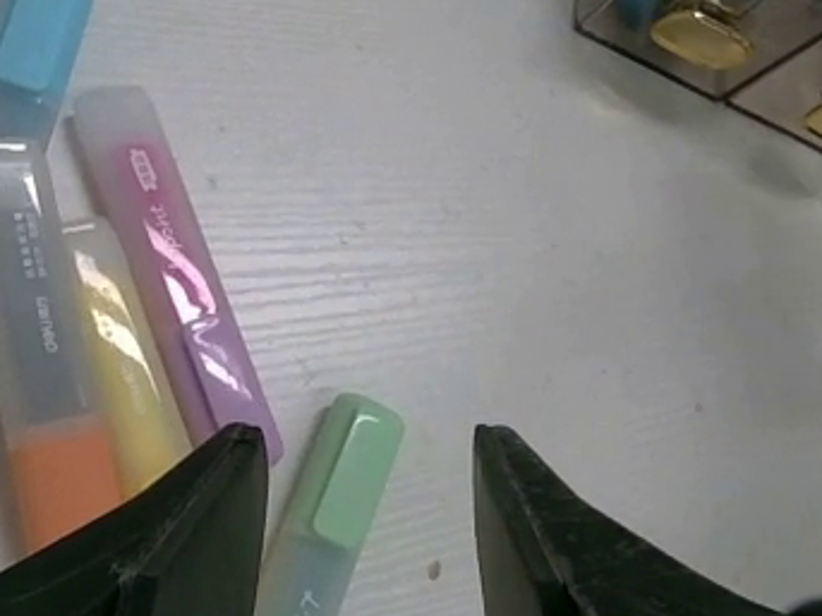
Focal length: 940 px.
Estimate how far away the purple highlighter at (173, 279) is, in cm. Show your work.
Real size ≈ 2.1 cm
Edge pixels: (141, 292), (212, 265)
Apparent size = sqrt((212 - 141)^2 + (292 - 265)^2) = 76 px
Distance from the camera = focal length * real size / apparent size = 940 * 2.1 / 76 = 26.0 cm
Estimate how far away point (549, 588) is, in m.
0.08
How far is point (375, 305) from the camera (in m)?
0.30
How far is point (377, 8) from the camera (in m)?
0.33
